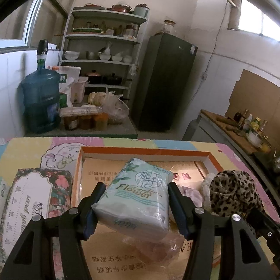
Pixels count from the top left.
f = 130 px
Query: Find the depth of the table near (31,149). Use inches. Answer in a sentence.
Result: The camera's distance to the table near (31,149) comes out to 8.4 inches.
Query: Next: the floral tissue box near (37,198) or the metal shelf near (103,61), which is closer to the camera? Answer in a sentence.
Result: Of the floral tissue box near (37,198) and the metal shelf near (103,61), the shallower in depth is the floral tissue box.
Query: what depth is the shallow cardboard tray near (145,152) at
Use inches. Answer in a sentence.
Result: The shallow cardboard tray near (145,152) has a depth from the camera of 9.9 inches.
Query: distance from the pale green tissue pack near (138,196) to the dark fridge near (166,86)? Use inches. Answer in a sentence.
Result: Measured point to point, the pale green tissue pack near (138,196) and the dark fridge near (166,86) are 71.2 inches apart.
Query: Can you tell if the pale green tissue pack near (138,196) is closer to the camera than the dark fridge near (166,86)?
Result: yes
